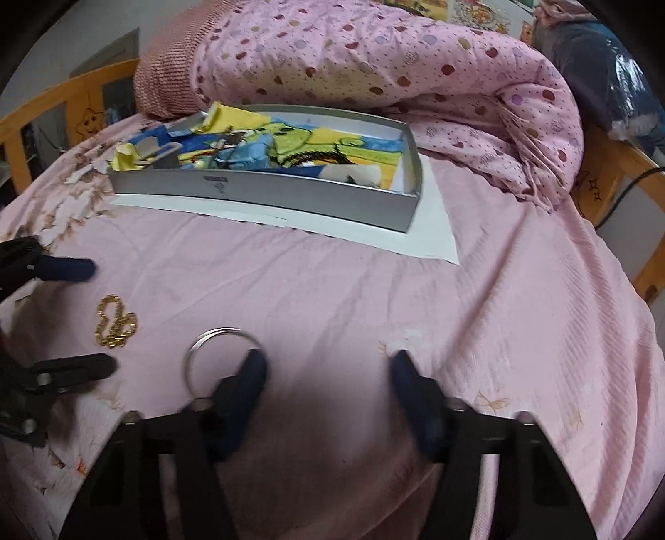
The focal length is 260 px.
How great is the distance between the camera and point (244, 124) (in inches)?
13.36

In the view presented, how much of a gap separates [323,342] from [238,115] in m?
0.411

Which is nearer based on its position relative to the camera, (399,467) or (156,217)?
(399,467)

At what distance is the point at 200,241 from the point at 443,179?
0.928 feet

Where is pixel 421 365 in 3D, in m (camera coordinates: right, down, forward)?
(0.047, 0.038, 0.118)

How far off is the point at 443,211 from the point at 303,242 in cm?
14.5

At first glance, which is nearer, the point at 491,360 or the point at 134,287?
the point at 491,360

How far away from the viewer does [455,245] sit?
18.9cm

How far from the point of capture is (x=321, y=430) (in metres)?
0.097

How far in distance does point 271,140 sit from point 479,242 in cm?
20.7

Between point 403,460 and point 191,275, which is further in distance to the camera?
point 191,275

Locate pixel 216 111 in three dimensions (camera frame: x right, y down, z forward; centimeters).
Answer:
(-18.8, -30.0, 32.3)

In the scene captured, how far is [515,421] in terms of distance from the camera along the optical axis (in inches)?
2.45

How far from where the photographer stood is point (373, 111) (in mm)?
348

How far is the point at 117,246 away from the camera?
0.156 metres

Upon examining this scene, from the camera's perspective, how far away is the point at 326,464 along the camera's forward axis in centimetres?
8.6

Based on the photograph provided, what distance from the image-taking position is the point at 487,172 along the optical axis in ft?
0.957

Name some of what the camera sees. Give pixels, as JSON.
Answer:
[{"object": "silver ring", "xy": [220, 357]}]
